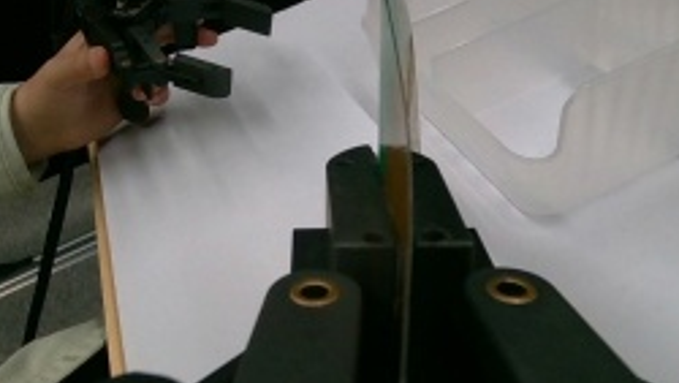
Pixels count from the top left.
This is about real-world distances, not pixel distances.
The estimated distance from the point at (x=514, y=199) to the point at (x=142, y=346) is 22.6 centimeters.
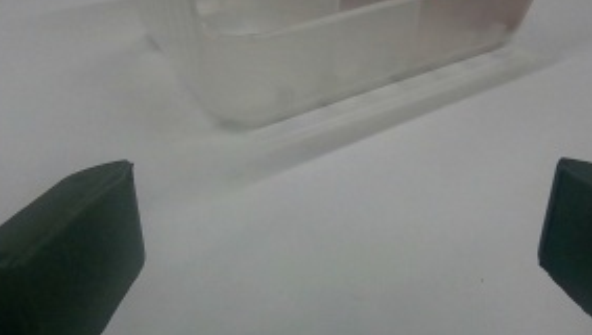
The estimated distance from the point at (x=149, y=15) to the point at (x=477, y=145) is 19.3 centimeters.
